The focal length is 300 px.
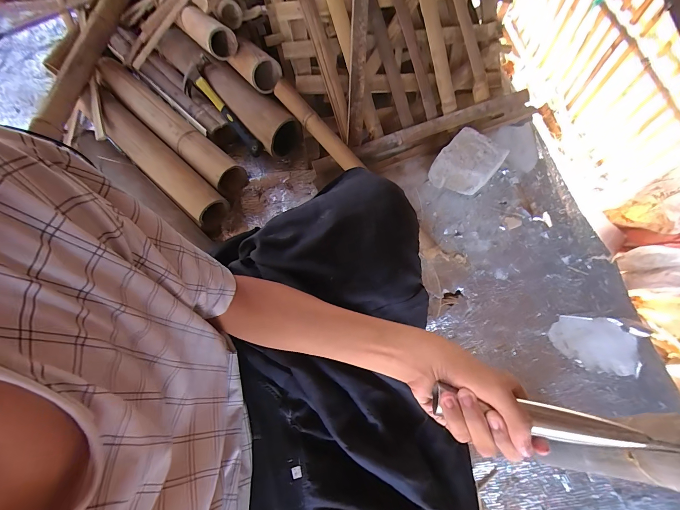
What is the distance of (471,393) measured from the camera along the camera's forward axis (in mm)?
288

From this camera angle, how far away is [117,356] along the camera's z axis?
21.8cm

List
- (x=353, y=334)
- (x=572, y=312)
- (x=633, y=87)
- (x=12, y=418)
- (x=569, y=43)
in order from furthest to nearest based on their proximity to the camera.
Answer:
(x=569, y=43), (x=633, y=87), (x=572, y=312), (x=353, y=334), (x=12, y=418)

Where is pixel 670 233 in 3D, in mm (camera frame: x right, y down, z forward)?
(1033, -68, 945)

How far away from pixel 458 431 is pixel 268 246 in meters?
0.343

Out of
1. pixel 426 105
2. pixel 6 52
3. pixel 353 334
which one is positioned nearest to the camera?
pixel 353 334

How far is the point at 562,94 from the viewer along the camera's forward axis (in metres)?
1.539

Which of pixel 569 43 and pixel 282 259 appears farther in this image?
pixel 569 43

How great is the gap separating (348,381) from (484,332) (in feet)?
1.101

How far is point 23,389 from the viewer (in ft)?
0.521

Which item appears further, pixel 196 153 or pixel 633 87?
pixel 633 87

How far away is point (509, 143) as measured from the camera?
2.483 feet

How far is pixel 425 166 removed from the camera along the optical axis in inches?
29.39

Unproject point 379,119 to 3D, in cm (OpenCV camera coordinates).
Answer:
(9.3, -32.6, 72.4)

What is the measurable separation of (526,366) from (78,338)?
0.669 m

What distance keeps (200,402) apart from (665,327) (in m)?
1.395

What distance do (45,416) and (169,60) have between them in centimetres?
86.0

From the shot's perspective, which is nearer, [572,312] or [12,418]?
[12,418]

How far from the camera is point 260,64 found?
2.120ft

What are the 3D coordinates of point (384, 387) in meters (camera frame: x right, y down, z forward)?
(0.064, 0.193, 0.442)

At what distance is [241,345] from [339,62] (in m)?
0.665

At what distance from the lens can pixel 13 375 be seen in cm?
15.6

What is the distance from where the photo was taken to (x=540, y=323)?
60.7cm
